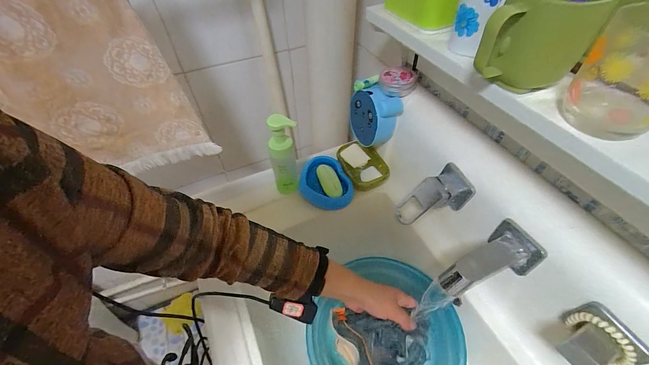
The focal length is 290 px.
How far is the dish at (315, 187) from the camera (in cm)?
60.6
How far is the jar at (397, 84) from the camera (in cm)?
53.6
